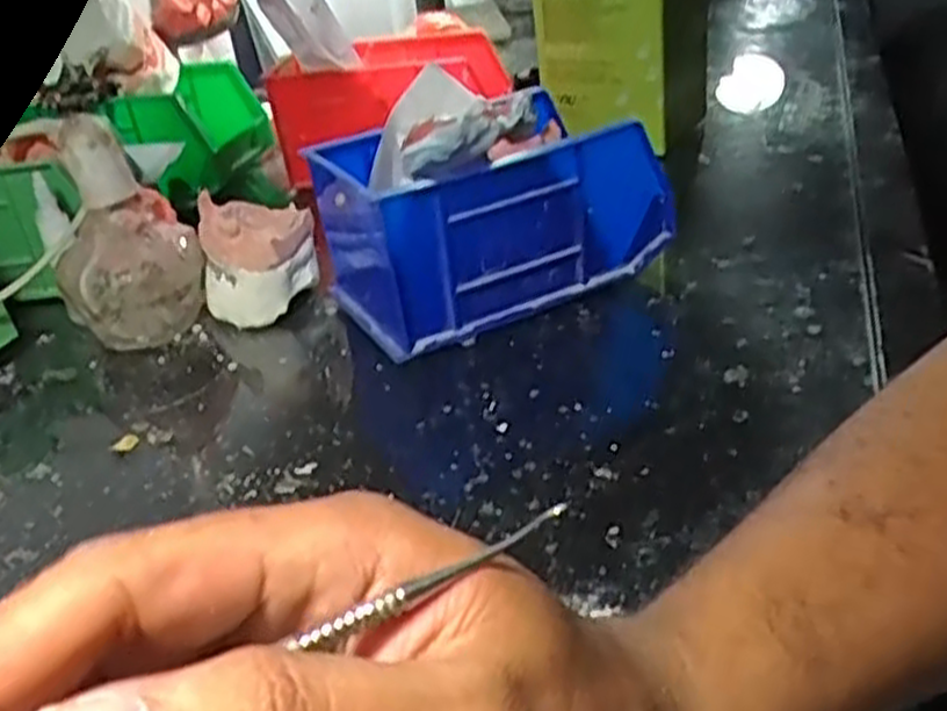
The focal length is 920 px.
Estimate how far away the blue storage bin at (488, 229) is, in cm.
50.1
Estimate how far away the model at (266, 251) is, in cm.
51.7
